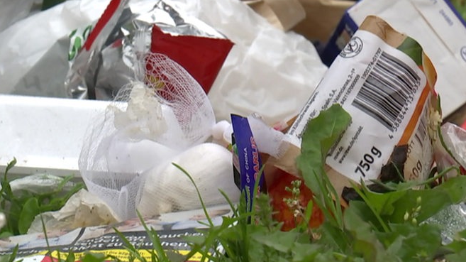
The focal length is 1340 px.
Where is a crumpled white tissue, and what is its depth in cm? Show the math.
Location: (189, 187)
Edge pixels: (137, 201), (231, 165)
Size in the image = √((231 − 137)² + (201 − 165)²) = 101 px
Actual size ≈ 7.5 cm
Depth = focal length × actual size / size in the image = 1340 × 7.5 / 101 = 99.5 cm
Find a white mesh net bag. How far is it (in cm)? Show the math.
Location: (145, 134)
Edge pixels: (99, 196), (189, 74)
Size in the image = √((189 − 99)² + (196 − 74)²) = 152 px
Actual size ≈ 11.4 cm
Depth = focal length × actual size / size in the image = 1340 × 11.4 / 152 = 100.5 cm
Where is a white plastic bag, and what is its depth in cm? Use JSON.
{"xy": [34, 47], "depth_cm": 117.5}
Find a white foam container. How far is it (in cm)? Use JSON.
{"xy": [17, 139], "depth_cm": 108.0}
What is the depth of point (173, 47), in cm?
108.7
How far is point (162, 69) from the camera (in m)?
1.064
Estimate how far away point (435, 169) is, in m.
0.992
